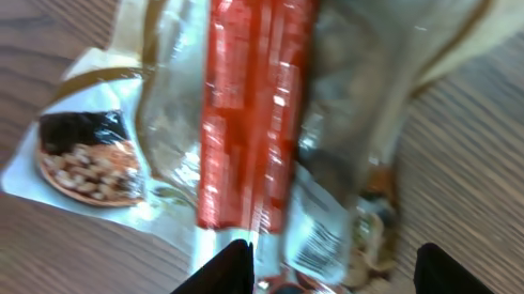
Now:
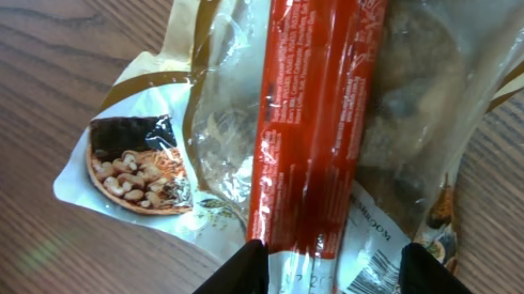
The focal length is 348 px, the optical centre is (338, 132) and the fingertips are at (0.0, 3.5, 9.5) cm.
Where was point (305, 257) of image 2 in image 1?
[253, 233]
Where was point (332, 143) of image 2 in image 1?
[272, 126]
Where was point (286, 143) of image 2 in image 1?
[229, 127]
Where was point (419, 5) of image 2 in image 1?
[344, 2]
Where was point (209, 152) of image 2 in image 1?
[160, 142]
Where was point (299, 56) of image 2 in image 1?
[239, 47]
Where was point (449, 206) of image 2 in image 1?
[385, 183]
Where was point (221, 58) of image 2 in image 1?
[171, 54]
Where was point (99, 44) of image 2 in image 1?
[48, 44]
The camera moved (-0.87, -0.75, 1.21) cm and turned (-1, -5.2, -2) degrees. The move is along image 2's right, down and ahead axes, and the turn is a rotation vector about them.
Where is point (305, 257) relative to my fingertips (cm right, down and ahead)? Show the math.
In image 1: (253, 233)
Lens distortion: small
With the camera's turn undone = (253, 233) rotated by (1, 5.2, 2) degrees = (283, 222)
Disparity in y = 222 - 257 = -35 px
Pixels from centre = 222 - 132 = 90 px
Depth = (focal length * move down - pixels from centre * move ahead) / disparity = (348 * (-0.75) - 90 * 1.21) / (-35) = (-261 - 108.9) / (-35) = -369.9 / (-35) = 10.6 cm
Right of the camera = (x - centre x) * depth / focal length = (305 - 338) * 10.6 / 348 = -1.0 cm
Down from the camera = (y - centre y) * depth / focal length = (257 - 132) * 10.6 / 348 = 3.8 cm
Offset = (right, down, depth) - fingertips = (-1.0, 3.8, 10.6) - (0.0, 3.5, 9.5) = (-1.0, 0.3, 1.1) cm
If I closed now, would that point be between the fingertips? maybe
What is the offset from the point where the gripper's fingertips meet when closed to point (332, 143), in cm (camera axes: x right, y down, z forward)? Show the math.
In image 1: (272, 126)
Lens distortion: small
With the camera's turn undone = (272, 126) rotated by (1, 5.2, 2) degrees = (305, 118)
Disparity in x = 305 - 332 = -27 px
Pixels from centre = 305 - 338 = -33 px
Depth = (focal length * move right - pixels from centre * move ahead) / disparity = (348 * (-0.87) - (-33) * 1.21) / (-27) = (-302.76 - (-39.93)) / (-27) = -262.83 / (-27) = 9.7 cm
Right of the camera = (x - centre x) * depth / focal length = (332 - 338) * 9.7 / 348 = -0.2 cm
Down from the camera = (y - centre y) * depth / focal length = (143 - 132) * 9.7 / 348 = 0.3 cm
Offset = (right, down, depth) - fingertips = (-0.2, 0.3, 9.7) - (0.0, 3.5, 9.5) = (-0.2, -3.2, 0.2) cm
If I closed now, would that point be between the fingertips? no
